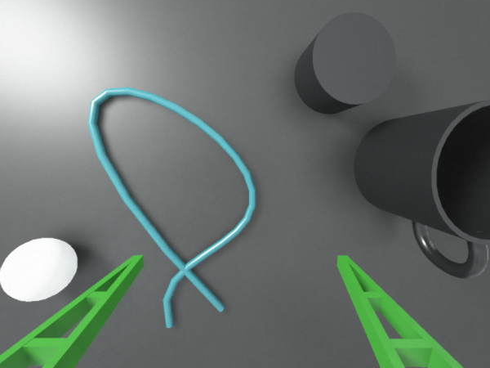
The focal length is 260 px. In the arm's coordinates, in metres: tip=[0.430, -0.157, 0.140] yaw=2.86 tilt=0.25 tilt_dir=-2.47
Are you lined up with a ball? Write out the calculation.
Ball: pixel (38, 269)
Where the gripper would land: (233, 216)
Offset right in the image: about -0.121 m
Offset up in the image: about -0.020 m
Image right, in the arm's axes = (cos(yaw), sin(yaw)) = (cos(2.86), sin(2.86)) = (-0.961, 0.278)
Image up, in the arm's axes = (-sin(yaw), cos(yaw)) = (-0.278, -0.961)
Move = offset right * image right + offset up * image up = -0.121 * (-0.961, 0.278) + (-0.020) * (-0.278, -0.961) = (0.122, -0.014) m
Target = tip + move = (0.430, -0.157) + (0.122, -0.014) = (0.552, -0.171) m
Distance to move = sqrt(0.122^2 + (-0.014)^2) = 0.123 m
Lined up (within 0.02 m)? 0.123 >= 0.02, so no
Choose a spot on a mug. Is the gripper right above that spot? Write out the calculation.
Mug: pixel (462, 177)
Where the gripper would land: (233, 216)
Offset right in the image: about 0.183 m
Offset up in the image: about 0.032 m
Image right, in the arm's axes = (cos(yaw), sin(yaw)) = (cos(2.86), sin(2.86)) = (-0.961, 0.278)
Image up, in the arm's axes = (-sin(yaw), cos(yaw)) = (-0.278, -0.961)
Move = offset right * image right + offset up * image up = 0.183 * (-0.961, 0.278) + 0.032 * (-0.278, -0.961) = (-0.185, 0.020) m
Target = tip + move = (0.430, -0.157) + (-0.185, 0.020) = (0.245, -0.137) m
Distance to move = sqrt((-0.185)^2 + 0.020^2) = 0.186 m
Lined up (within 0.02 m)? 0.186 >= 0.02, so no
